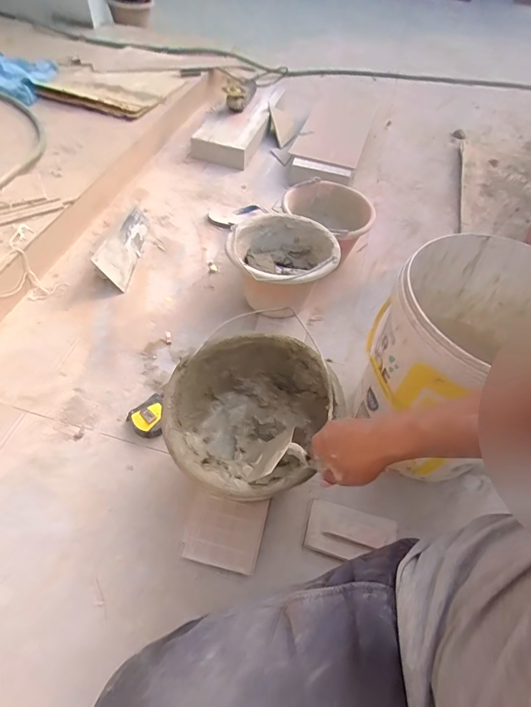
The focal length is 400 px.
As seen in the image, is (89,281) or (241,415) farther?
(89,281)

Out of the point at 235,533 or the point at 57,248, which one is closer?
the point at 235,533

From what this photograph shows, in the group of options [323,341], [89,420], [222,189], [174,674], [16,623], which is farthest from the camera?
[222,189]

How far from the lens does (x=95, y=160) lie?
3.869 feet

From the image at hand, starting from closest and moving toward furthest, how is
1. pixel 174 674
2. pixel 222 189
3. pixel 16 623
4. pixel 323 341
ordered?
pixel 174 674, pixel 16 623, pixel 323 341, pixel 222 189

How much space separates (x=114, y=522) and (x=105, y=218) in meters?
0.810

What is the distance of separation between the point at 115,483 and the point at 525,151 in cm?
203.3

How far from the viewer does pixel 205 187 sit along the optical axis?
1257 mm

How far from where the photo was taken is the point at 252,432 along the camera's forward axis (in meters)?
0.701

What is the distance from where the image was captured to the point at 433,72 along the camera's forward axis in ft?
6.926

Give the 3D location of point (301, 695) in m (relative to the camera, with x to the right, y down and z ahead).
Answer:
(0.030, 0.289, 0.339)

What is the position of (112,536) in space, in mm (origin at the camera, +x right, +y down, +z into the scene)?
(-255, 305, 668)

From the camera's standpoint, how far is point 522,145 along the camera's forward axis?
5.829 feet

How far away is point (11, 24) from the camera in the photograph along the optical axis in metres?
1.563

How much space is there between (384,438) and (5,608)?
2.026 feet

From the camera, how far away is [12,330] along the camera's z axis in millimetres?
890

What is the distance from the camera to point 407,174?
1517 mm

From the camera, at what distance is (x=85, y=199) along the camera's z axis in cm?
107.0

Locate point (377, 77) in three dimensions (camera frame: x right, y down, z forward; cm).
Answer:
(53.8, -132.9, 193.4)

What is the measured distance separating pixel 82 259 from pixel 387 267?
821mm

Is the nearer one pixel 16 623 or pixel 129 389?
pixel 16 623

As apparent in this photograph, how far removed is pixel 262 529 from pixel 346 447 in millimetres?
313

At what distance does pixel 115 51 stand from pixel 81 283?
1.137 meters
